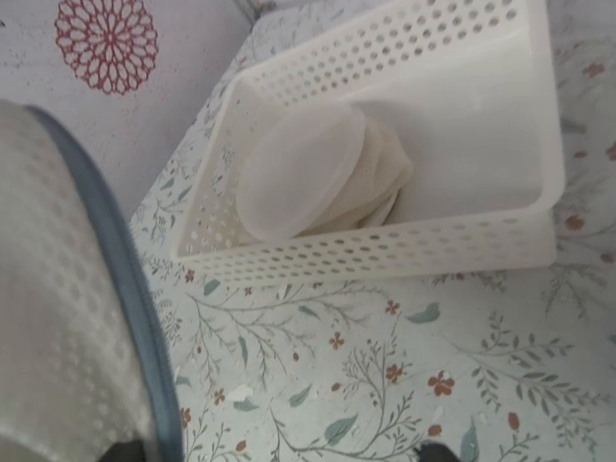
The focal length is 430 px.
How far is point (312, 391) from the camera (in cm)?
36.2
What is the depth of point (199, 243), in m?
0.457
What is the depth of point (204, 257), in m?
0.411
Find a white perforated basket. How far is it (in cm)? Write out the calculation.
Pixel: (442, 61)
Edge pixels: (355, 18), (372, 277)
Apparent span = √((372 - 355)² + (277 - 18)²) = 260 px
Real span ≈ 25.9 cm
Distance from the camera = focal length · real span / apparent span = 430 · 25.9 / 260 = 42.8 cm
